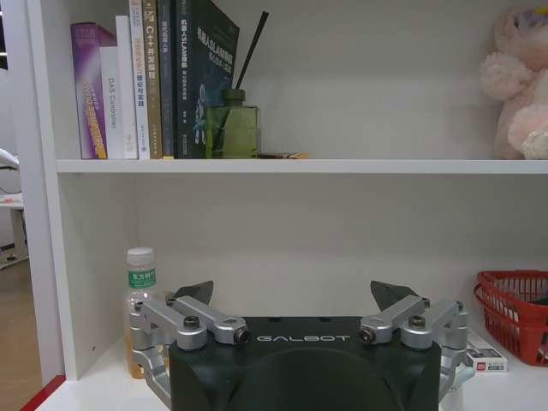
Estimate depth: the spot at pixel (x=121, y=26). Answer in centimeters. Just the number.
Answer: 49.8
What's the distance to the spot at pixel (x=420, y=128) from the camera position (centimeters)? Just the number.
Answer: 68.1
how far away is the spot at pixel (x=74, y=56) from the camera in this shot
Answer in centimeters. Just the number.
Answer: 51.5
